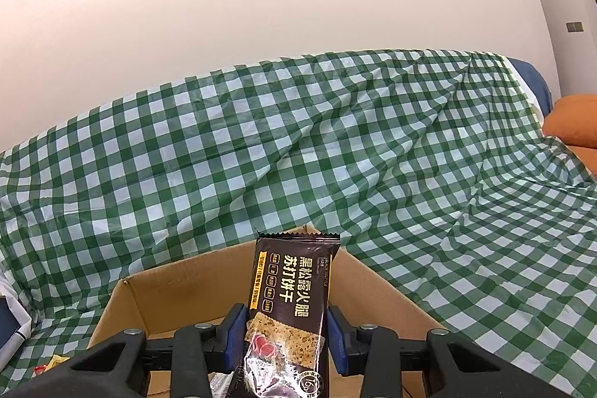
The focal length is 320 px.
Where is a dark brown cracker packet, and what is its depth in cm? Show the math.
Pixel: (288, 300)
Edges: (249, 310), (323, 319)
Apparent size = sqrt((323 - 249)^2 + (319 - 310)^2) = 75 px
Physical size ≈ 3.1 cm
Depth = focal length * physical size / apparent size = 320 * 3.1 / 75 = 13.2 cm
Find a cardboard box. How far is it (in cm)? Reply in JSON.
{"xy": [159, 300], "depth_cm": 43.5}
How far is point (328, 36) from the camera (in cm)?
79.9
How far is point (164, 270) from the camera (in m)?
0.42
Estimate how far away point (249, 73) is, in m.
0.69
